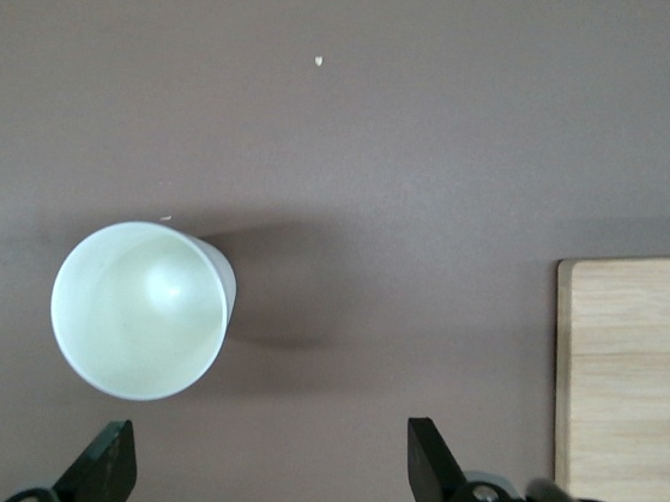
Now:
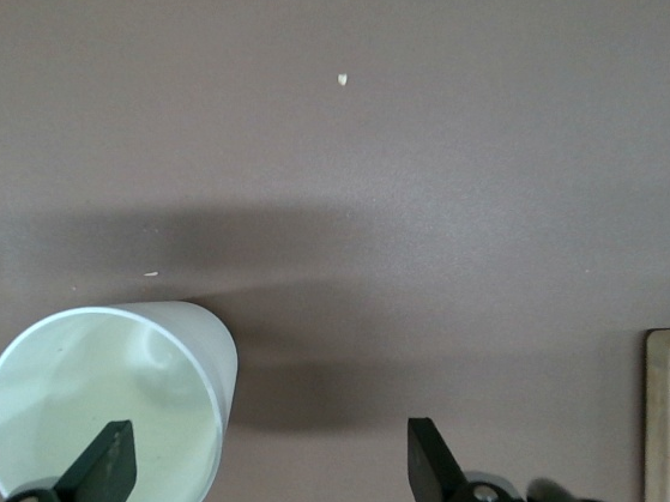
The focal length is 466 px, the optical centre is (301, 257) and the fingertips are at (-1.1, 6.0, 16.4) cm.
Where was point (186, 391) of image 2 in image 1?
[194, 310]
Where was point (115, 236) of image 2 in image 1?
[137, 186]
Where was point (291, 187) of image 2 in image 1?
[279, 147]
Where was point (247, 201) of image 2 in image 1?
[243, 159]
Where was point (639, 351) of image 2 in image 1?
[552, 275]
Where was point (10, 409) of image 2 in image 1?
[70, 312]
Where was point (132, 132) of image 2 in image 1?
[149, 104]
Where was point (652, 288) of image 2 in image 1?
[562, 226]
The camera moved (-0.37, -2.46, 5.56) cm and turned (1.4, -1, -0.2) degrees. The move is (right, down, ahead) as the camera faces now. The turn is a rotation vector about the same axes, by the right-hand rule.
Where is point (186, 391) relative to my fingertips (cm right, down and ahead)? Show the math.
In image 1: (194, 310)
Lens distortion: small
With the camera's turn undone = (194, 310) rotated by (-1.4, 1, 0.2) degrees = (202, 321)
Parallax in y = 321 - 391 = -70 px
Pixels from centre = 321 - 257 = 64 px
Depth = (focal length · move down - pixels from centre · move ahead) / parallax = (466 · (-2.46) - 64 · 5.56) / (-70) = (-1146.36 - 355.84) / (-70) = -1502.2 / (-70) = 21.5 cm
Right of the camera = (x - centre x) · depth / focal length = (186 - 301) · 21.5 / 466 = -5.3 cm
Down from the camera = (y - centre y) · depth / focal length = (391 - 257) · 21.5 / 466 = 6.2 cm
From the fingertips = (right, down, depth) - fingertips = (-5.3, 6.2, 21.5) - (-1.1, 6.0, 16.4) = (-4.2, 0.2, 5.1) cm
Between the fingers? no
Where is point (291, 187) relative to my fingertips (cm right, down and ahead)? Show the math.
In image 1: (279, 147)
Lens distortion: small
With the camera's turn undone = (279, 147) rotated by (-1.4, 1, 0.2) degrees = (288, 159)
Parallax in y = 159 - 187 = -28 px
Pixels from centre = 159 - 257 = -98 px
Depth = (focal length · move down - pixels from centre · move ahead) / parallax = (466 · (-2.46) - (-98) · 5.56) / (-28) = (-1146.36 - (-544.88)) / (-28) = -601.48 / (-28) = 21.5 cm
Right of the camera = (x - centre x) · depth / focal length = (291 - 301) · 21.5 / 466 = -0.5 cm
Down from the camera = (y - centre y) · depth / focal length = (187 - 257) · 21.5 / 466 = -3.2 cm
From the fingertips = (right, down, depth) - fingertips = (-0.5, -3.2, 21.5) - (-1.1, 6.0, 16.4) = (0.6, -9.2, 5.1) cm
Between the fingers? no
